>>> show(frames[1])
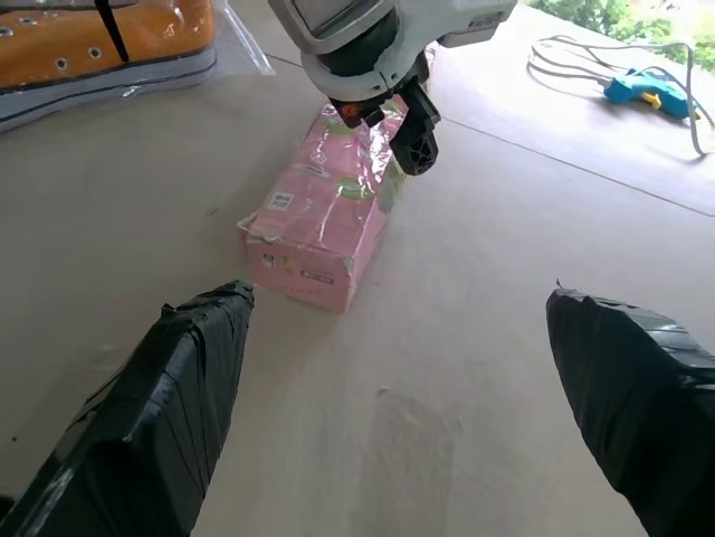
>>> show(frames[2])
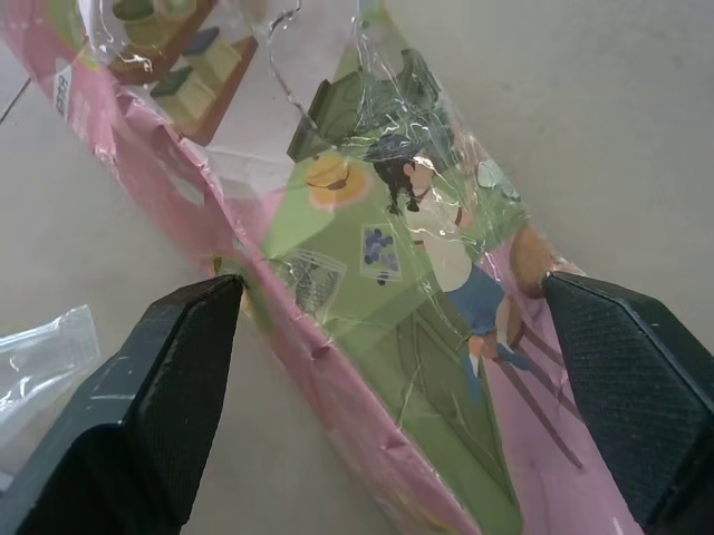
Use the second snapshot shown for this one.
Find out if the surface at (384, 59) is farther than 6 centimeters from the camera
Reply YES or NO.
YES
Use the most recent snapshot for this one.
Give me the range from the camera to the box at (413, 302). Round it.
approx. 9 centimeters
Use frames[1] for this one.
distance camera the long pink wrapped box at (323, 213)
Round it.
approx. 23 centimeters
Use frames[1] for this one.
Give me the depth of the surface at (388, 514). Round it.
approx. 18 centimeters
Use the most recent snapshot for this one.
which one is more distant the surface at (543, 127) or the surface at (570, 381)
the surface at (543, 127)
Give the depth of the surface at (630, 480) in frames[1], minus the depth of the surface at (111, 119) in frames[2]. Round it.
-2 centimeters
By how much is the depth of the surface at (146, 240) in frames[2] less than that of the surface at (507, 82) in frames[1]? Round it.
31 centimeters
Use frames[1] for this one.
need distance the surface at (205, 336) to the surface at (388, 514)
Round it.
approx. 14 centimeters
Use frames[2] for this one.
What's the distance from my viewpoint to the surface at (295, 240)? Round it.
approx. 9 centimeters
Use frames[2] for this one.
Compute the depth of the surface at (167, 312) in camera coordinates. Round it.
approx. 8 centimeters
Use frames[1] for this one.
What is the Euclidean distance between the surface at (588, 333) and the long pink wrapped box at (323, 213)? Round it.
approx. 16 centimeters
